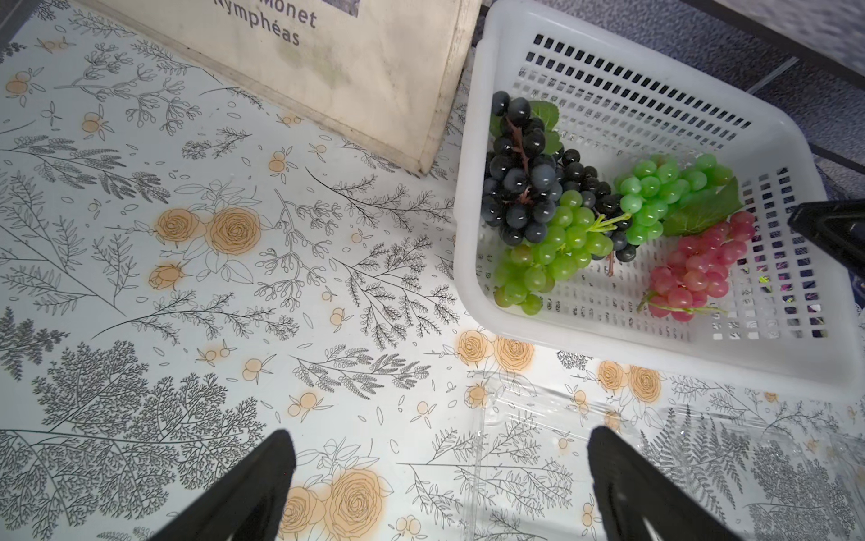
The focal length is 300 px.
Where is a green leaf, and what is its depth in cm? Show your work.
Position in the image: (710, 207)
Edge pixels: (694, 197), (711, 226)
Size in the image = sqrt((711 - 694)**2 + (226 - 197)**2) = 34 px
Actual size ~ 3.6 cm
Distance from the camera = focal length * actual size / size in the image = 300 * 3.6 / 34 = 31.8 cm
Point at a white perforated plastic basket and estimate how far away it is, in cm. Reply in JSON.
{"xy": [638, 106], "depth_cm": 30.5}
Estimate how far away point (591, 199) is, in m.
0.282
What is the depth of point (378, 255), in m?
0.274
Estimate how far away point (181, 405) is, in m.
0.212
